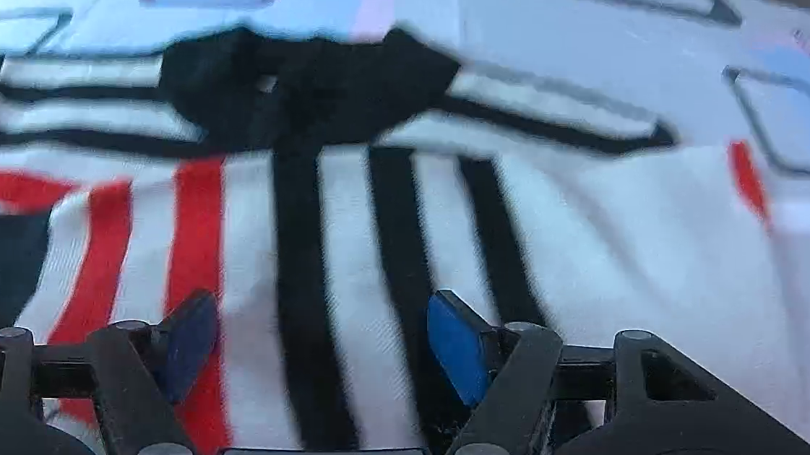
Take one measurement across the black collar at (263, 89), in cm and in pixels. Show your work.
Physical span ≈ 14.3 cm
Opposite edges: (159, 89), (446, 89)
Span in pixels = 446 - 159 = 287 px
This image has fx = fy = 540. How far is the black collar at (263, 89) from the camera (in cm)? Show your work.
Depth = focal length * physical span / span in pixels = 540 * 14.3 / 287 = 26.9 cm
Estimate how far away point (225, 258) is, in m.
0.175
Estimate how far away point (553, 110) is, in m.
0.246
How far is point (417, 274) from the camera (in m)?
0.178
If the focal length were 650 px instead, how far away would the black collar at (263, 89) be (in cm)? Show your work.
Depth = focal length * physical span / span in pixels = 650 * 14.3 / 287 = 32.4 cm
